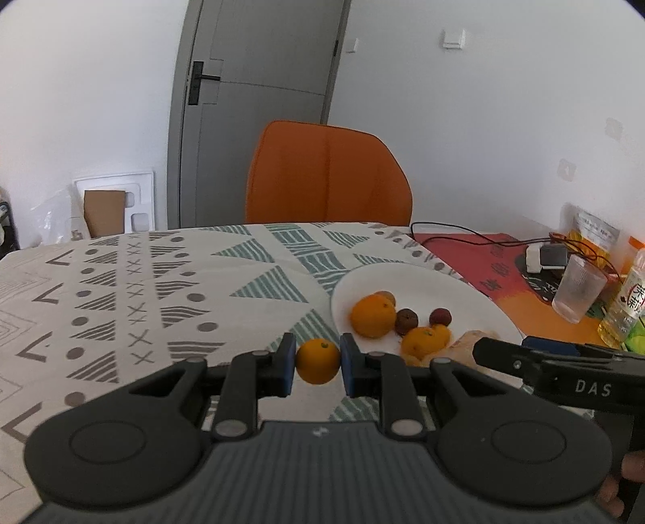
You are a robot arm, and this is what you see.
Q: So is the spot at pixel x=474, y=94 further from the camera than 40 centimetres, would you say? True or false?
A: True.
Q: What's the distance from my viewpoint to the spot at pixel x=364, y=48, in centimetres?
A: 122.4 centimetres.
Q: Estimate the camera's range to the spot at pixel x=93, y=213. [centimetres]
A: 119.4 centimetres.
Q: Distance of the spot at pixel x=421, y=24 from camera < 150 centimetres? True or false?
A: True.
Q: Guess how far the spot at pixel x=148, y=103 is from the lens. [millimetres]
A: 1125 millimetres.
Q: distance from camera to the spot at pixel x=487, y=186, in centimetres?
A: 82.7 centimetres.
